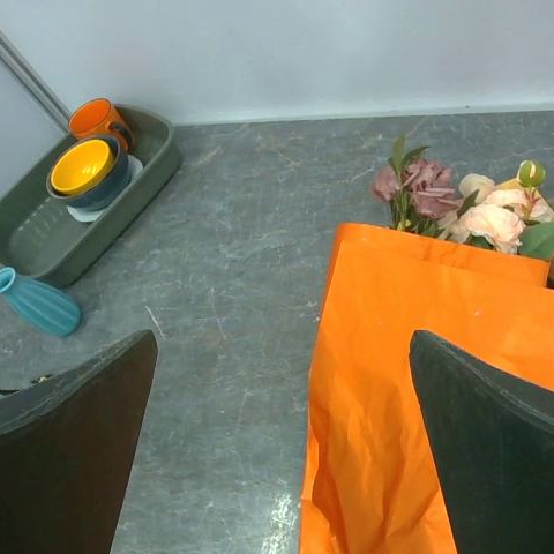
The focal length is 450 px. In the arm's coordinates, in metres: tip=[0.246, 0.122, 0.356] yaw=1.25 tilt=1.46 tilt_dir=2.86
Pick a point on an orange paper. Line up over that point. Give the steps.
Orange paper: pixel (371, 499)
Spot straight below the gripper: (387, 476)
Offset right in the image ≈ -0.013 m
Offset up in the image ≈ -0.017 m
Image right, in the arm's axes = (cos(yaw), sin(yaw)) = (cos(1.25), sin(1.25)) = (0.315, 0.949)
Image up, in the arm's axes = (-sin(yaw), cos(yaw)) = (-0.949, 0.315)
Move = offset right × image right + offset up × image up = -0.013 × (0.315, 0.949) + (-0.017) × (-0.949, 0.315) = (0.012, -0.018) m
Target = tip + move = (0.246, 0.122) + (0.012, -0.018) = (0.258, 0.104) m
Distance to move = √(0.012² + (-0.018)²) = 0.022 m
Lined up already (within 0.02 m)? 0.022 ≥ 0.02, so no
